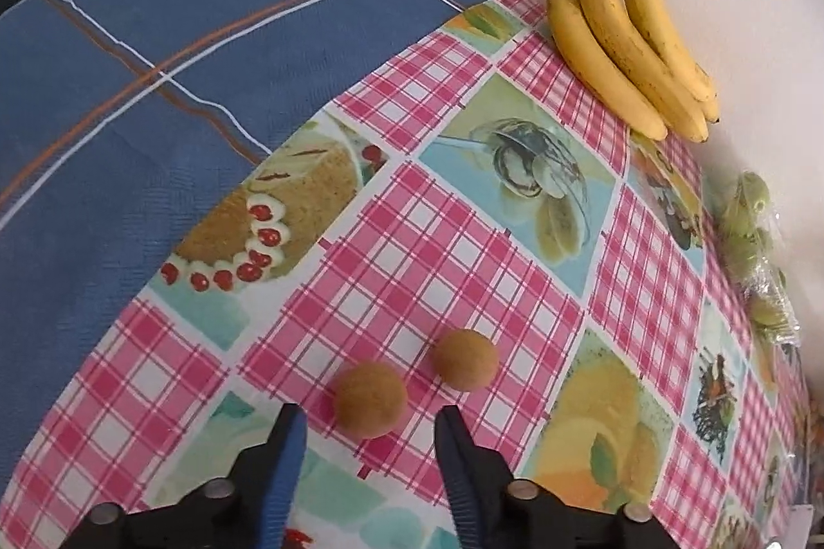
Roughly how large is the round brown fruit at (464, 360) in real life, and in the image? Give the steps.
True span ≈ 2.3 cm
Edge pixels: (449, 386), (480, 334)
Apparent span = sqrt((480 - 449)^2 + (386 - 334)^2) = 61 px
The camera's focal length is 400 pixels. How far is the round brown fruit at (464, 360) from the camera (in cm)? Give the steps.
Depth = focal length * true span / apparent span = 400 * 2.3 / 61 = 15.1 cm
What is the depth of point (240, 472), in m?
0.08
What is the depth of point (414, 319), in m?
0.16
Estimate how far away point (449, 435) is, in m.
0.10
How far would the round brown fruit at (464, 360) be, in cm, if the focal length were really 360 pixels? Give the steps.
Depth = focal length * true span / apparent span = 360 * 2.3 / 61 = 13.6 cm
